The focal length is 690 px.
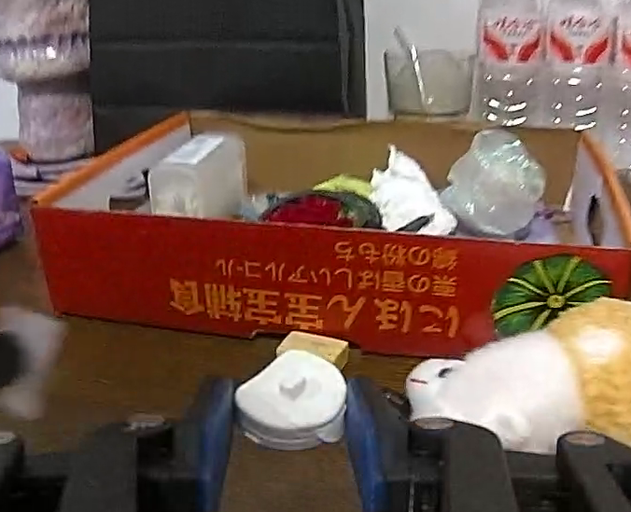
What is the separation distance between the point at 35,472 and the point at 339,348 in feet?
0.858

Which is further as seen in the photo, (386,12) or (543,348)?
(386,12)

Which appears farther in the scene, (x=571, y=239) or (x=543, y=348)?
(x=571, y=239)

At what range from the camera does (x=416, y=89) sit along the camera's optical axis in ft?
2.099

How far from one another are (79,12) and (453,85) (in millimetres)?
385

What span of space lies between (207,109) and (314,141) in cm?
13.1

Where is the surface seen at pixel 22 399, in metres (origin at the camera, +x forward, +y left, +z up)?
(0.324, 0.147, -0.074)

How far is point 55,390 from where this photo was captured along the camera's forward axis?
0.332 meters

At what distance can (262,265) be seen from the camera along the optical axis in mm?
349

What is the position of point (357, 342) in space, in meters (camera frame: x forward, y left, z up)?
(0.357, -0.022, -0.045)

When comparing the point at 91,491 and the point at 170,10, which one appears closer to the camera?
the point at 91,491

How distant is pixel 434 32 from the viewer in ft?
2.140

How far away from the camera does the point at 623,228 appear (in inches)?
13.10

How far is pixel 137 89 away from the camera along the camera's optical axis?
2.088ft

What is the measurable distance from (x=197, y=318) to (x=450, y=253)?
0.469ft

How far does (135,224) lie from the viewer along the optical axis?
1.172ft

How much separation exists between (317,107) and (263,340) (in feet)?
0.935

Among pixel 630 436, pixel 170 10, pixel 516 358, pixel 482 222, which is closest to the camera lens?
pixel 630 436

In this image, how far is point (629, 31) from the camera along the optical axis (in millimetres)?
547

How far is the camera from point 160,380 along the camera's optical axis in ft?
1.125

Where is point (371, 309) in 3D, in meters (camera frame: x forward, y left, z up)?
(0.345, -0.028, -0.027)

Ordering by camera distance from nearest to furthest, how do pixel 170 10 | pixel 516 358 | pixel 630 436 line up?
pixel 630 436, pixel 516 358, pixel 170 10

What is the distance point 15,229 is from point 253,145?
20.4 cm
